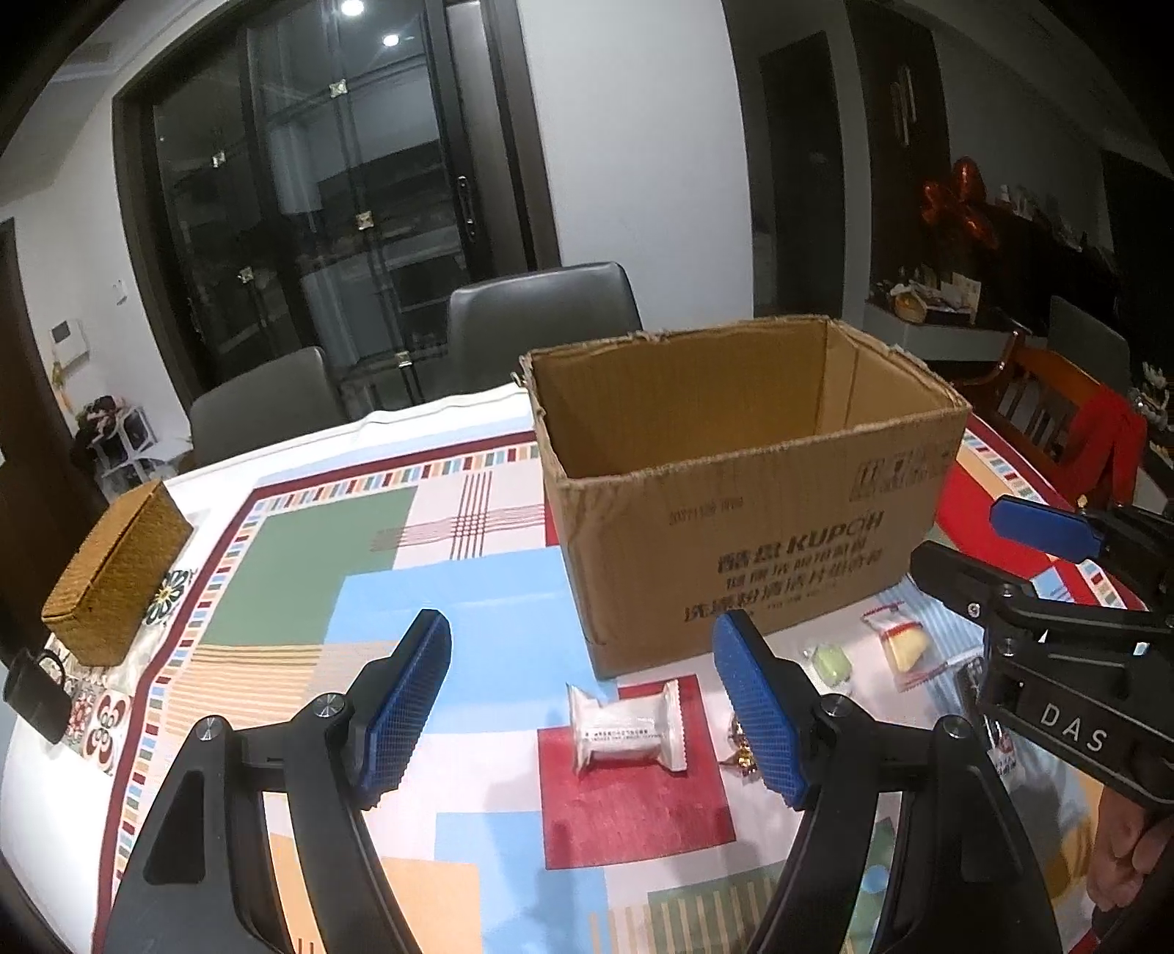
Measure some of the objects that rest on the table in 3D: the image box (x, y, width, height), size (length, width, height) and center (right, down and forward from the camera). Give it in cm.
1. white wrapped snack: [568, 679, 119, 94], [5.8, 4.0, 2.7], [2.2, 13.3, 20.7] cm

